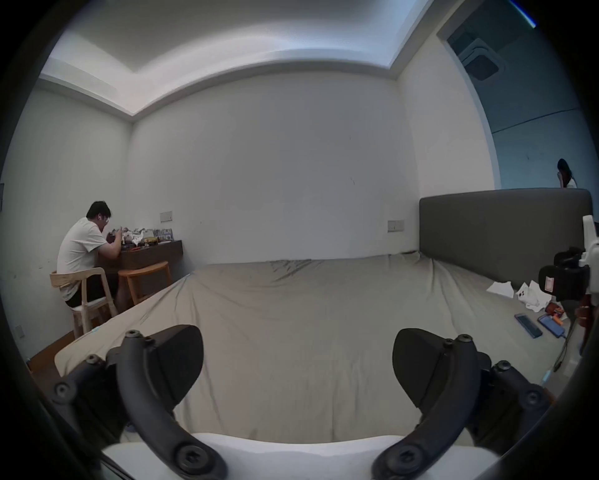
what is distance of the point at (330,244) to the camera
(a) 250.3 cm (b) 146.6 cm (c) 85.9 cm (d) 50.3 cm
(b)
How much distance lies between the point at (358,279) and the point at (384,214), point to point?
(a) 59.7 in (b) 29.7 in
(b)
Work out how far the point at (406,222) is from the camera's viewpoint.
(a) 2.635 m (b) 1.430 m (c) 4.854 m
(b)
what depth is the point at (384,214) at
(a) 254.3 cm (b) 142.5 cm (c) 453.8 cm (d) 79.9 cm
(b)
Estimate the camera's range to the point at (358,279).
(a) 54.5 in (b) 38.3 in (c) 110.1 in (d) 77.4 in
(b)
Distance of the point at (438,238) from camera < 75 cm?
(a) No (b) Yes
(a)
